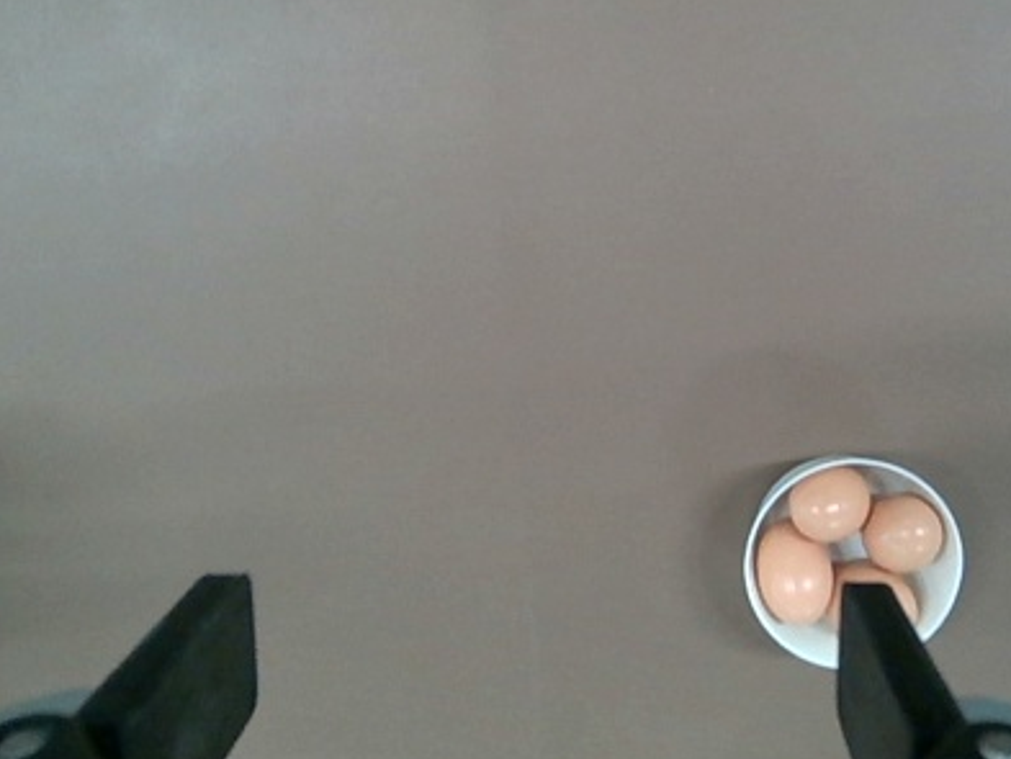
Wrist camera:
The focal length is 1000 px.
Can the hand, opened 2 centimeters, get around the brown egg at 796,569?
no
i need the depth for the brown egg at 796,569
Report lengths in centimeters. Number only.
53.9
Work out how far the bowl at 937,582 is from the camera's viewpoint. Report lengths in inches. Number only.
21.6
